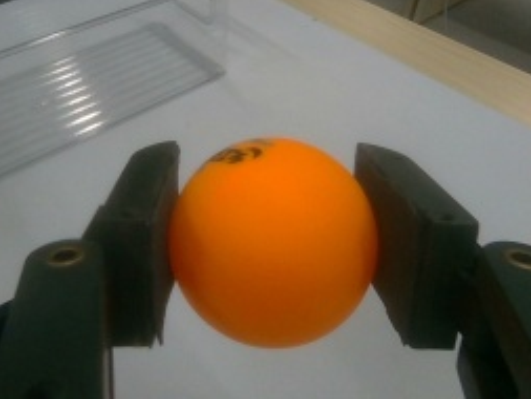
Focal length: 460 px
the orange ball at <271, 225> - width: 1.4 inches.
